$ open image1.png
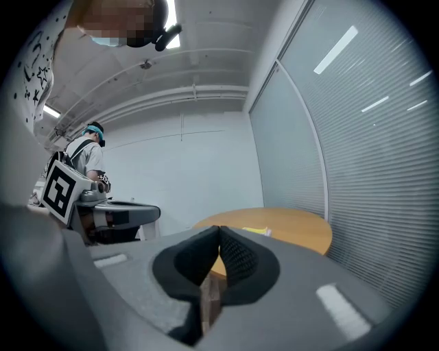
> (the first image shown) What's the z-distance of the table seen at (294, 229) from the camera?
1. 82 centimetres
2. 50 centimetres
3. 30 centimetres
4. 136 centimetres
2.
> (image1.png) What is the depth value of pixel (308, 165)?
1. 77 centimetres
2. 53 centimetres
1.
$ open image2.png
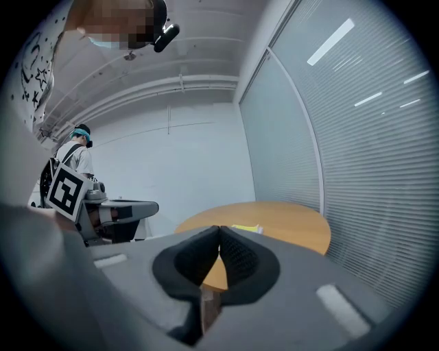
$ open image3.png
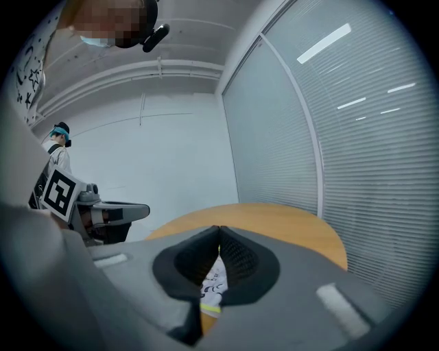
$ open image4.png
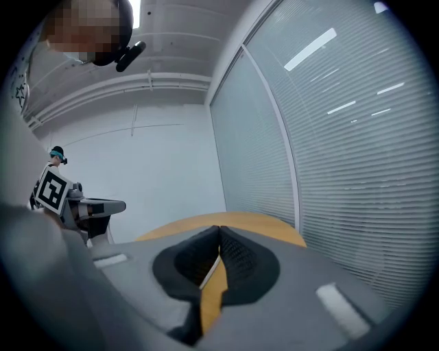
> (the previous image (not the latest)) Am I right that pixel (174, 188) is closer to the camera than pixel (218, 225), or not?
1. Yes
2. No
2.
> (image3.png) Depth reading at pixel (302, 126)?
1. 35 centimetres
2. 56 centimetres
2.
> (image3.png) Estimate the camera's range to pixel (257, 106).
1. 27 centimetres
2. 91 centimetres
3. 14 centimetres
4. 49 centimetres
2.
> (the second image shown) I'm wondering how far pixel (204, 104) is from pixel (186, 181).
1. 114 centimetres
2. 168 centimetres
2.
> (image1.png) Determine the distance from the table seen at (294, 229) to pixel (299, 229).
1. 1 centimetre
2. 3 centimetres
2.
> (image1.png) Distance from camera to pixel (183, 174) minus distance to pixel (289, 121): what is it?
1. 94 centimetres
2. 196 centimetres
1.
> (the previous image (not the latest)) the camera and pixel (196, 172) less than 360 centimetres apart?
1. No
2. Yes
2.
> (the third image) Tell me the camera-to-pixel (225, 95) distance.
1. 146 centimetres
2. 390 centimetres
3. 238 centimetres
1.
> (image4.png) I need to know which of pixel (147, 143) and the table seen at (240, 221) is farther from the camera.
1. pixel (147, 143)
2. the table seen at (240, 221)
1.
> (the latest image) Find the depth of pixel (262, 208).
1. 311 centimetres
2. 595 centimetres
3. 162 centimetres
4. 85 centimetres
4.
